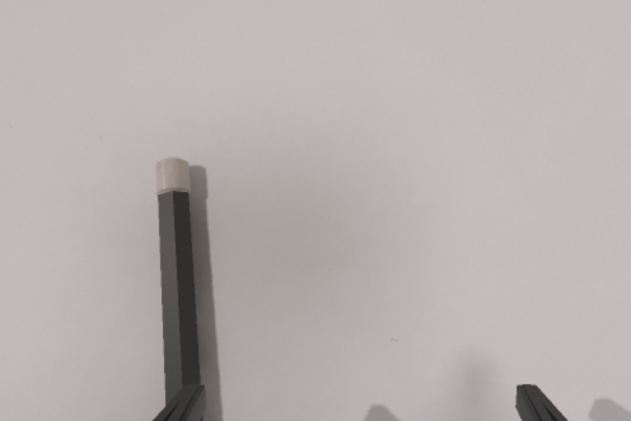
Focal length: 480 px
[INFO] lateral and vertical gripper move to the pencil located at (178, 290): left: 0.05 m, up: 0.00 m
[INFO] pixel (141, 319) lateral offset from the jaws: left: 0.06 m
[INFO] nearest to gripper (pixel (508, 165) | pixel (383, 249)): pixel (383, 249)
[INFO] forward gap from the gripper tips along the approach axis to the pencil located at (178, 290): 0.04 m
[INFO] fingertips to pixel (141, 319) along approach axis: 0.05 m
